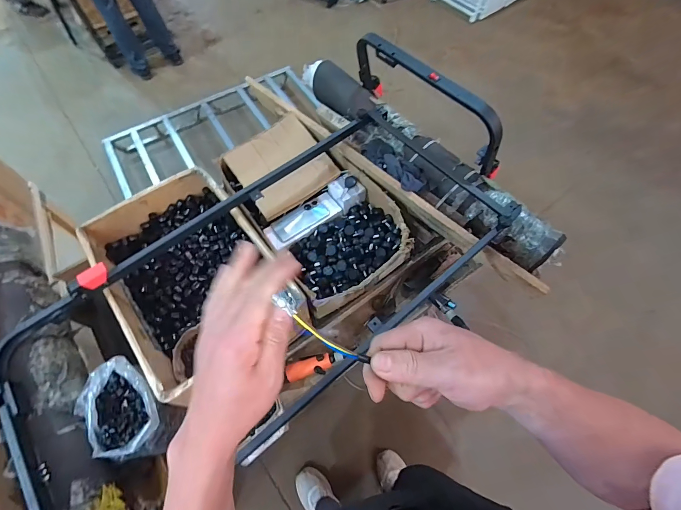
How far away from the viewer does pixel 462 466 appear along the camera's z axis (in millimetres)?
1332

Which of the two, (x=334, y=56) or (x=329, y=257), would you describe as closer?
(x=329, y=257)

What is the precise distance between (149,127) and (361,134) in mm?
1739

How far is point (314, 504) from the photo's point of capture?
119.9 cm

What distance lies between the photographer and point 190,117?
217.5 centimetres

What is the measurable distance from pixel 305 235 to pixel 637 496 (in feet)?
2.586

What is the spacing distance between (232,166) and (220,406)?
817 mm

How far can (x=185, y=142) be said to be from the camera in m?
2.193

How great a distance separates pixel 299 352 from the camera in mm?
884

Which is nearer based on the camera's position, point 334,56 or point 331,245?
point 331,245

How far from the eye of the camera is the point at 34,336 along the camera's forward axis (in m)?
0.692

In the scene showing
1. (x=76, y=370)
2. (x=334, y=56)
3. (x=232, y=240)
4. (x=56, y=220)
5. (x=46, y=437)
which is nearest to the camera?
(x=46, y=437)

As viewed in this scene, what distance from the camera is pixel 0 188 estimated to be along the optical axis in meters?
1.004

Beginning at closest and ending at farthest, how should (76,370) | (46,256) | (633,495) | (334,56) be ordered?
(633,495) < (76,370) < (46,256) < (334,56)

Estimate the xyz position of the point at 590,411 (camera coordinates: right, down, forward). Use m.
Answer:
(0.237, 0.149, 0.316)

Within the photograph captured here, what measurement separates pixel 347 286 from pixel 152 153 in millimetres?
1942

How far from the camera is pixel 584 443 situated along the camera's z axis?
313 mm

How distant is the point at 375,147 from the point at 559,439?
0.815 m

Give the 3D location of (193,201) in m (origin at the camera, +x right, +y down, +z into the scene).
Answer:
(-0.431, -0.157, 0.980)

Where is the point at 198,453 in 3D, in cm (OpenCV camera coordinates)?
(-11.9, 16.7, 28.0)

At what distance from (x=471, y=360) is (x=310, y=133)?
0.873m

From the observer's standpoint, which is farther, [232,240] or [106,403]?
[232,240]

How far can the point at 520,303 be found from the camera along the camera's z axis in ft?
4.795
